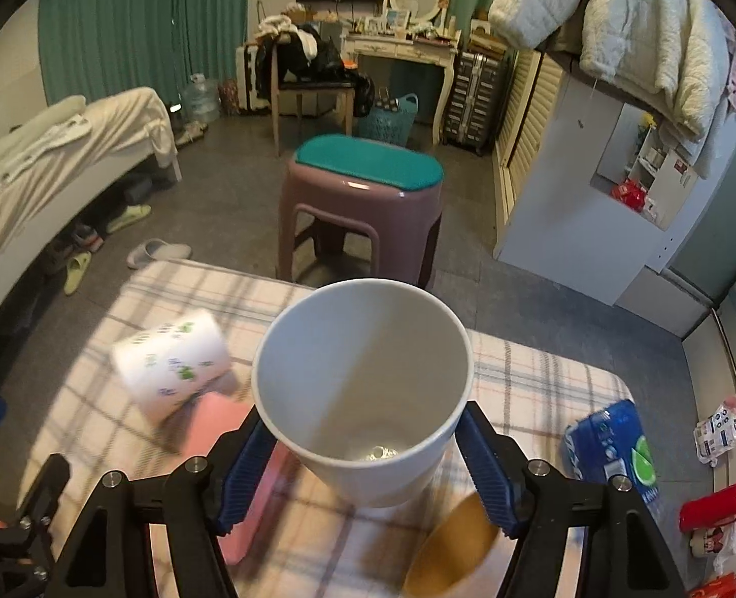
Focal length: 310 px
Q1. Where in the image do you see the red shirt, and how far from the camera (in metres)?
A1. not found

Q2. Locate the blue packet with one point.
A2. column 617, row 452

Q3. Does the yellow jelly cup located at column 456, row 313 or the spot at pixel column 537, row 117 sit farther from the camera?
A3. yellow jelly cup not found

